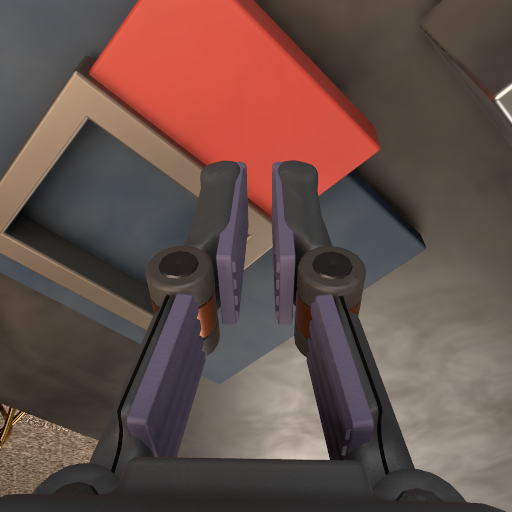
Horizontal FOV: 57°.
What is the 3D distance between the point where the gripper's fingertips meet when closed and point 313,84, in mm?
93

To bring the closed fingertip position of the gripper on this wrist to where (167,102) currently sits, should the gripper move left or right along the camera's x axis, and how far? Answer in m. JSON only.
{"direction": "left", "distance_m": 0.040}

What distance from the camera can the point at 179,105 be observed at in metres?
0.209

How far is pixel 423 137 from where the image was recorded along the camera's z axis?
25.7 cm

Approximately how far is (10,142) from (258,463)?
0.771ft

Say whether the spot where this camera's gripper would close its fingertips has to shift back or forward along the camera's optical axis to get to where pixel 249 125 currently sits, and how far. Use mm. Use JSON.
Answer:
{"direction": "forward", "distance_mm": 79}

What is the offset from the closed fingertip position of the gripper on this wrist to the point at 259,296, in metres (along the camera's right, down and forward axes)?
(0.002, 0.037, 0.180)

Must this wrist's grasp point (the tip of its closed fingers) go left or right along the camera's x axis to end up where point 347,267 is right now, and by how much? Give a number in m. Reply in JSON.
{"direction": "right", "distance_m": 0.019}

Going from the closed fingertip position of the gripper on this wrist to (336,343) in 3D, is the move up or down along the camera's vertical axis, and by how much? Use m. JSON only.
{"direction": "down", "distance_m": 0.026}

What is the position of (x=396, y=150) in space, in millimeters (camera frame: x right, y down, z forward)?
(79, -59, 262)

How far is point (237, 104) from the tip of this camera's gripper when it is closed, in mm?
92

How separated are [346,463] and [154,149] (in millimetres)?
186

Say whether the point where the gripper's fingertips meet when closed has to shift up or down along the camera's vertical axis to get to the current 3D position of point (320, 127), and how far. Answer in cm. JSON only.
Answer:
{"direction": "up", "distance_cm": 4.9}

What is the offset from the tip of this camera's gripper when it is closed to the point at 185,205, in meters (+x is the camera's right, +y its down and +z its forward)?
(-0.041, -0.019, 0.131)

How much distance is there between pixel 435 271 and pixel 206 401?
233 mm

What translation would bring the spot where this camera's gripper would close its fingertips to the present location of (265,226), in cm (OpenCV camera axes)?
(0.4, -0.6, 11.4)

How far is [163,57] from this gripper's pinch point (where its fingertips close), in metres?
0.102

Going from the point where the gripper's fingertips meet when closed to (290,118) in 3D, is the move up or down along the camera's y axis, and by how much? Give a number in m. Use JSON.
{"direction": "up", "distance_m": 0.053}

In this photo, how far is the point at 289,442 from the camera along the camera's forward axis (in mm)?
478

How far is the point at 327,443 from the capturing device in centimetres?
9.4
